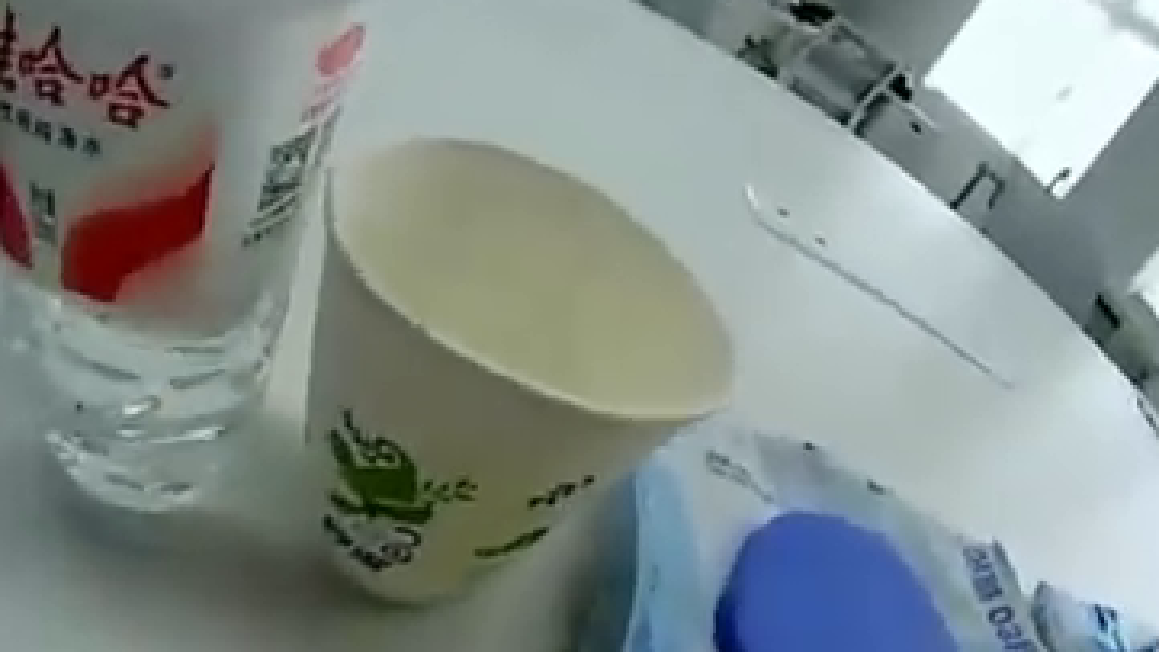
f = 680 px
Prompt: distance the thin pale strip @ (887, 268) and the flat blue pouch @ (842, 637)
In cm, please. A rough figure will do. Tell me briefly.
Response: ~41 cm

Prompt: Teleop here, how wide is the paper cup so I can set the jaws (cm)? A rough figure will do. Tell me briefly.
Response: Maybe 8 cm.

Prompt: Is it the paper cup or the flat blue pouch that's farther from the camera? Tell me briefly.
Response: Farther: the flat blue pouch

